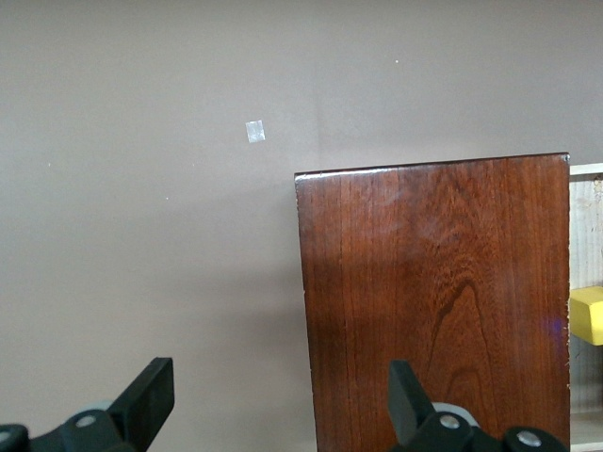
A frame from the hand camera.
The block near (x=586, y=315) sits 0.402 m from the camera.
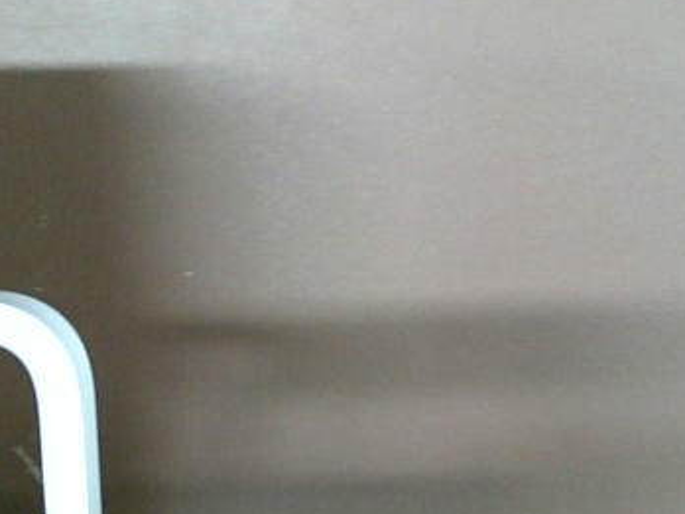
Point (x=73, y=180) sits 0.273 m from the camera.
